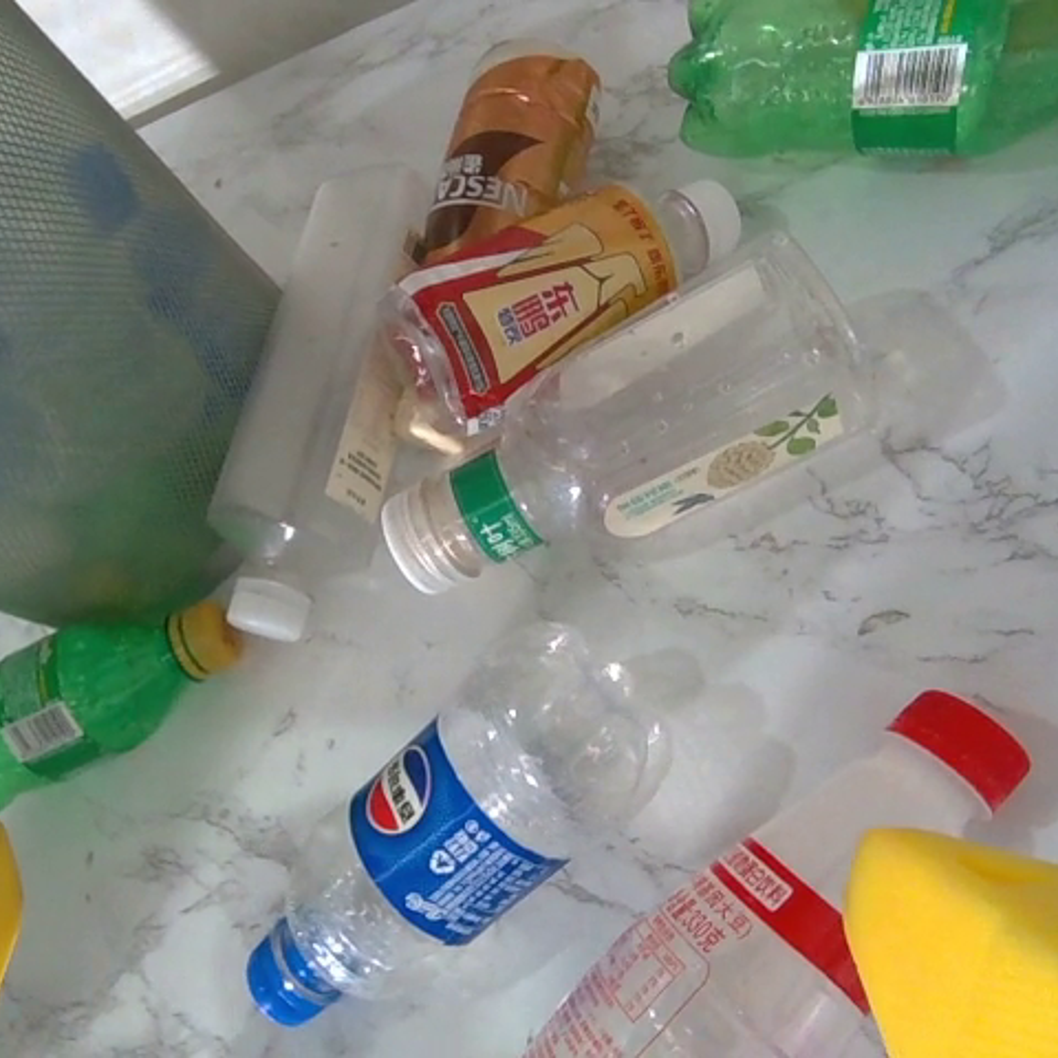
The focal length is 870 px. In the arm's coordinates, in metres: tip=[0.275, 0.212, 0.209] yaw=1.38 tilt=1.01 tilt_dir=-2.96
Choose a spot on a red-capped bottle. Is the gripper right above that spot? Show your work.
Red-capped bottle: pixel (781, 926)
Going straight down, the gripper lands at: (743, 936)
Offset right in the picture ≈ 0.009 m
Offset up in the picture ≈ 0.003 m
Picture right, in the arm's axes = (cos(yaw), sin(yaw)) = (cos(1.38), sin(1.38)) = (0.190, 0.982)
Picture up, in the arm's axes = (-sin(yaw), cos(yaw)) = (-0.982, 0.190)
Move = offset right × picture right + offset up × picture up = 0.009 × (0.190, 0.982) + 0.003 × (-0.982, 0.190) = (-0.001, 0.009) m
New position = tip + move = (0.275, 0.212) + (-0.001, 0.009) = (0.274, 0.221) m
Length of the move = √((-0.001)² + 0.009²) = 0.009 m
Lined up (within 0.02 m)? 0.009 < 0.02, so yes
